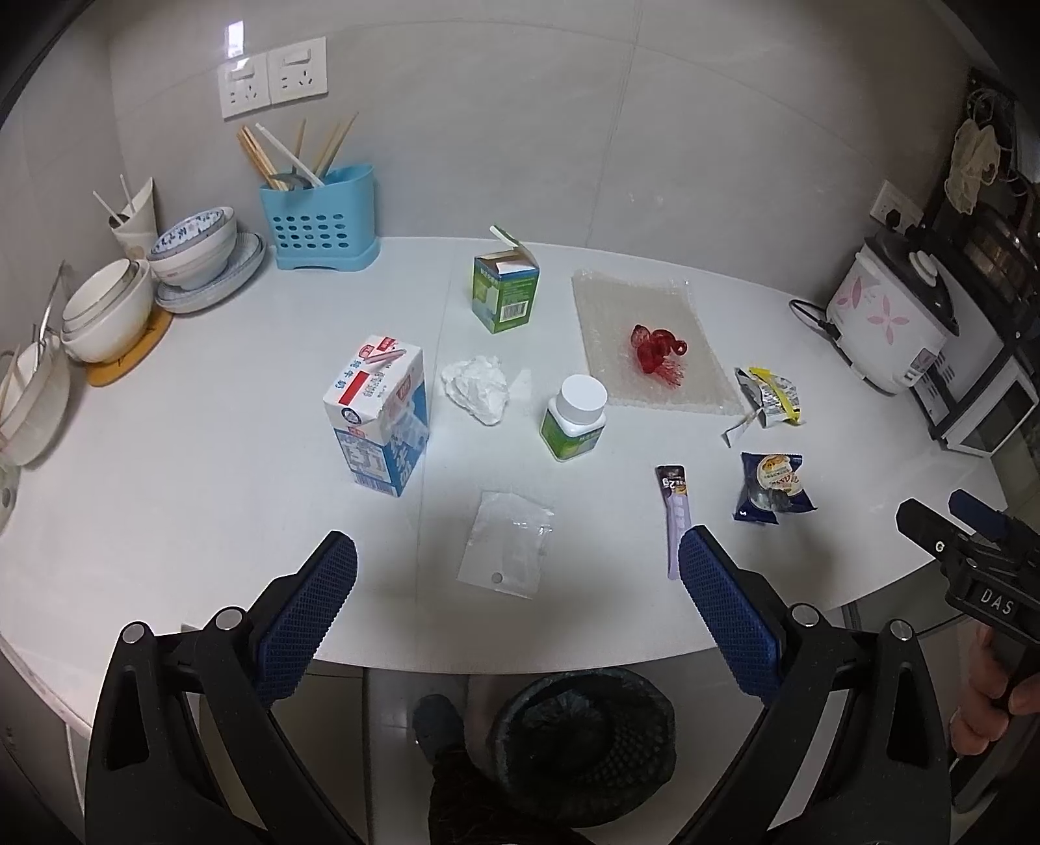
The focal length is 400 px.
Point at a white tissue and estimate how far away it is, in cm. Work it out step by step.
Pixel: (474, 383)
Endpoints: (453, 400), (506, 382)
Size in pixels = sqrt((506 - 453)^2 + (400 - 382)^2) = 56 px
Physical size: about 5.1 cm
Depth = focal length * physical size / size in pixels = 400 * 5.1 / 56 = 36.4 cm
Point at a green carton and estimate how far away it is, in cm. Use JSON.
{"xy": [504, 277], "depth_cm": 37.2}
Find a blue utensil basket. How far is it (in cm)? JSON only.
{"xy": [319, 227], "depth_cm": 42.6}
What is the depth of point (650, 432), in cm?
37.3
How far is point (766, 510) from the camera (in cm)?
30.9
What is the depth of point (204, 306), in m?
0.406
